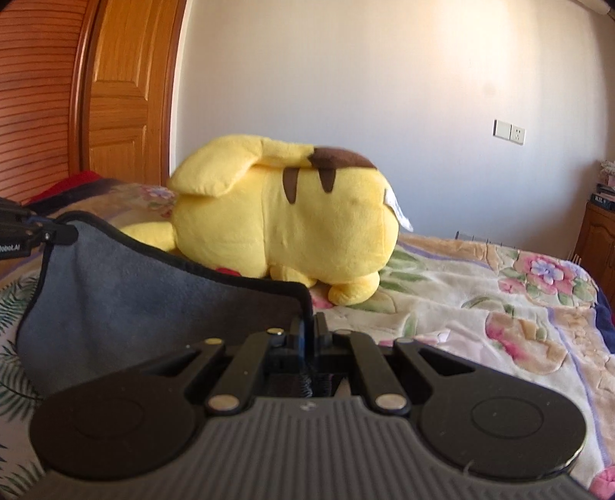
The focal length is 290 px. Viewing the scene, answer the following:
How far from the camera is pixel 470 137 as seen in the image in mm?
1109

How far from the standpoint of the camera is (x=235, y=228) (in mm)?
414

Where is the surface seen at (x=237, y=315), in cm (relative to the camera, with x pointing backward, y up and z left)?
(-16.6, -3.8, 4.3)

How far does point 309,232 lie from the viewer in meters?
0.40

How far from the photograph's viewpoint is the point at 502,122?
1020 mm

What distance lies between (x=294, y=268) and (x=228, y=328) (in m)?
0.26

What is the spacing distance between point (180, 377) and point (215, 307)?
11.2 centimetres

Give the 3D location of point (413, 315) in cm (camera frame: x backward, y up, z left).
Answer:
(-38.5, -9.1, -15.1)

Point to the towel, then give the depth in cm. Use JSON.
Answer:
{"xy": [146, 300], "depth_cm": 18.1}

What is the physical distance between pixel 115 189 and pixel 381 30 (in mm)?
1336

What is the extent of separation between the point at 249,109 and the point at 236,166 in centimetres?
121.1

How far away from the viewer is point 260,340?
8.8 cm

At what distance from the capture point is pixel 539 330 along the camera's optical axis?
0.35 metres

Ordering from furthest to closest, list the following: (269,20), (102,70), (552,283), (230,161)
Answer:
(269,20)
(102,70)
(552,283)
(230,161)

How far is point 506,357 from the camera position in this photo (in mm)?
301

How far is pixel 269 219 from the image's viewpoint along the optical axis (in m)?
0.42

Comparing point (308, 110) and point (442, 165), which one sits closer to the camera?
point (442, 165)

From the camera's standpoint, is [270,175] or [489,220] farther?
[489,220]
